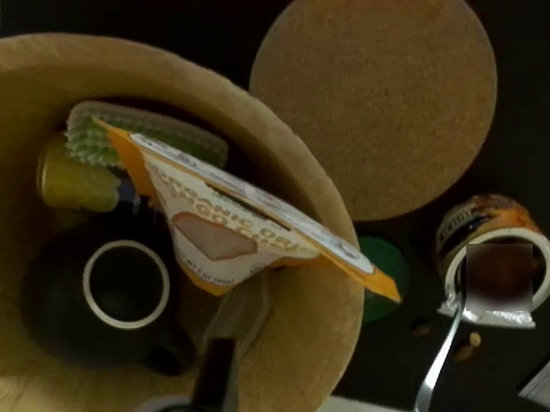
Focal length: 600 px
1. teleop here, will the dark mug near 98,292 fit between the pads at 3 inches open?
no
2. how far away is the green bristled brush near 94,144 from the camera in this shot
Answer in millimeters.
395 millimeters
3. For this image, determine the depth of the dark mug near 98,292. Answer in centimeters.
39 centimeters
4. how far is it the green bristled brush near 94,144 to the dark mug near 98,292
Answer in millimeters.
97 millimeters
